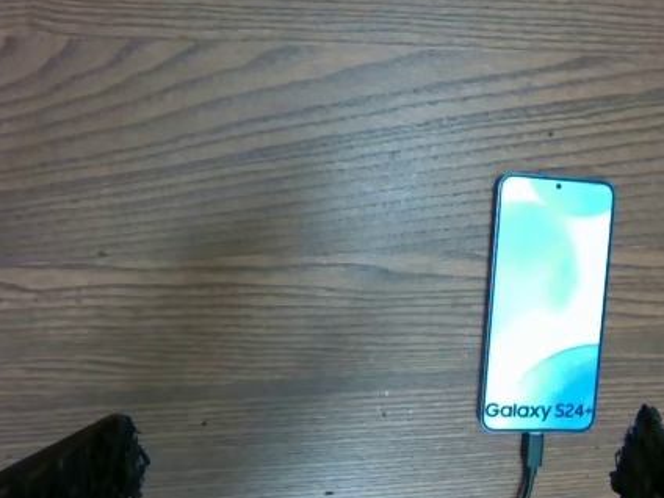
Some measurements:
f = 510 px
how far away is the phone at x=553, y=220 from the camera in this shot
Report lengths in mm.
Approximately 308 mm.
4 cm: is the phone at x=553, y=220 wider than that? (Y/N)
Y
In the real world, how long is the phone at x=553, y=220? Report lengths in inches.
Best guess, 6.1 in.
